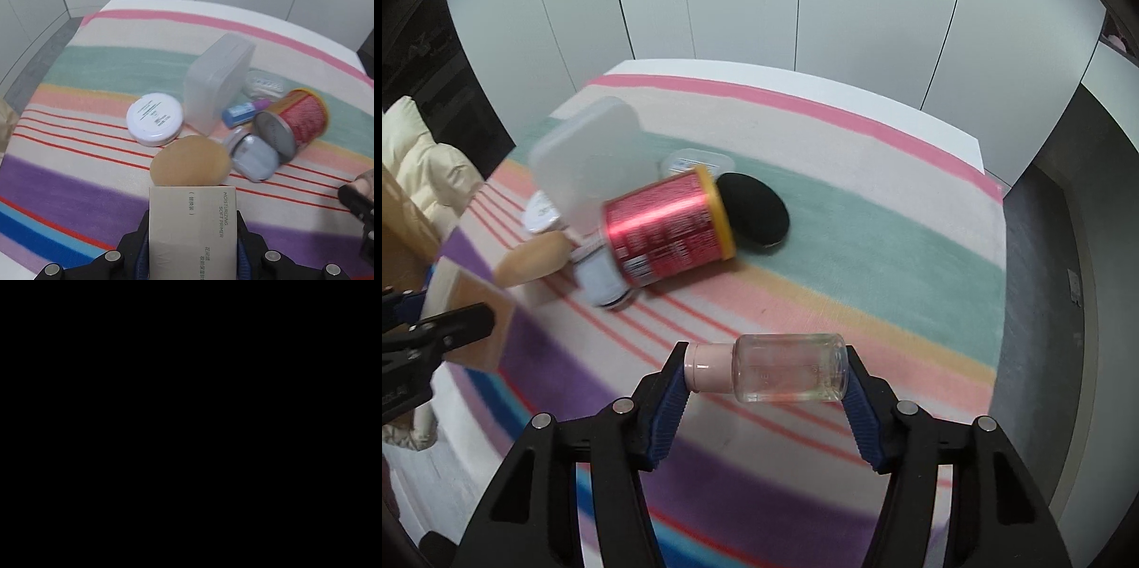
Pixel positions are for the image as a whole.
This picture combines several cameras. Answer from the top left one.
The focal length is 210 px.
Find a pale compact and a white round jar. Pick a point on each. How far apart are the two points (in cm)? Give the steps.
Pale compact: at (255, 157), depth ≈ 18.6 cm
White round jar: at (155, 119), depth ≈ 19.4 cm
Gap in the image plane ≈ 10.0 cm
Depth gap = 19.4 - 18.6 = 0.8 cm
Straight-line distance = sqrt(gap in the image plane^2 + depth gap^2) = sqrt(10.0^2 + 0.8^2) = 10.0 cm
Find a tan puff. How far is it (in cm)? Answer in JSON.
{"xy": [190, 161], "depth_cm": 15.3}
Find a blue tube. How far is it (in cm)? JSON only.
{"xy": [243, 112], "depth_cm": 20.0}
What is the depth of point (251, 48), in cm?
15.6
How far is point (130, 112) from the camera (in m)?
0.197
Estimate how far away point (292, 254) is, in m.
0.170
